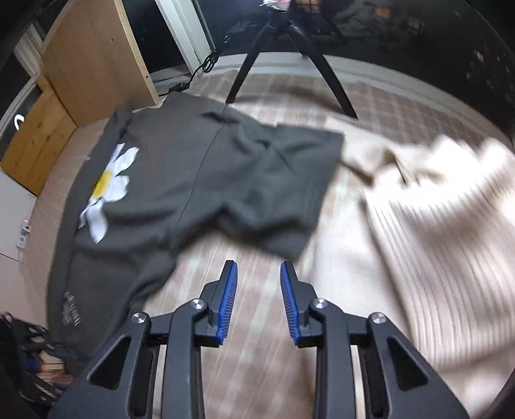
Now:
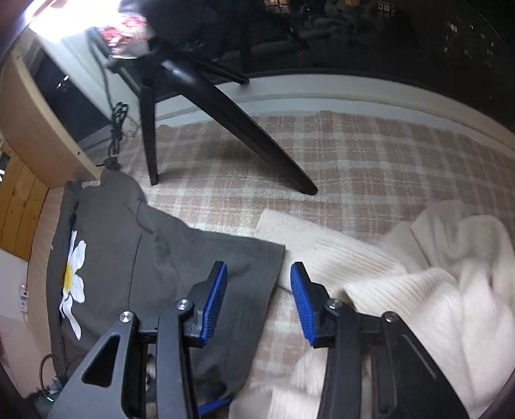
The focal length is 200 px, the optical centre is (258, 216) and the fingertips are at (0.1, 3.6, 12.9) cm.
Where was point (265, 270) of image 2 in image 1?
[330, 146]
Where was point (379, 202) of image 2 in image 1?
[396, 132]
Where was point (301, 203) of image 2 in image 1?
[348, 122]
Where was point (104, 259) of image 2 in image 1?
[163, 156]
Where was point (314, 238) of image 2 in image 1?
[361, 134]
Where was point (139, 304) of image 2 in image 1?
[208, 176]
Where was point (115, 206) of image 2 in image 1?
[186, 115]
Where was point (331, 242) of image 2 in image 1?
[372, 138]
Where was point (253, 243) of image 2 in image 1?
[324, 132]
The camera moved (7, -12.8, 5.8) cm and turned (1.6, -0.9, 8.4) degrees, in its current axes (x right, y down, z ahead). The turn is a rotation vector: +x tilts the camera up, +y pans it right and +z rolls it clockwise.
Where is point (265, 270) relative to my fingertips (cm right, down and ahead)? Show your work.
Same point in image 1: (330, 146)
Lens distortion: too large to triangulate
Estimated depth ≈ 15.6 cm
Right of the camera = (x - centre x) · depth / focal length = (265 - 258) · 15.6 / 200 = 0.5 cm
Down from the camera = (y - centre y) · depth / focal length = (270 - 216) · 15.6 / 200 = 4.2 cm
Offset = (right, down, depth) - fingertips = (0.5, 4.2, 15.6) - (0.1, 3.6, 12.9) = (0.4, 0.6, 2.7) cm
If I closed now, would that point be between the fingertips? no
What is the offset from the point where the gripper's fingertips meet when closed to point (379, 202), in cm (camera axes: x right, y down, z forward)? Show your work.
Same point in image 1: (396, 132)
Lens distortion: too large to triangulate
Estimated depth ≈ 15.9 cm
Right of the camera ≈ 11.2 cm
Down from the camera ≈ -1.3 cm
Offset = (right, down, depth) - fingertips = (11.2, -1.3, 15.9) - (0.1, 3.6, 12.9) = (11.1, -4.9, 3.0) cm
If I closed now, would that point be between the fingertips? no
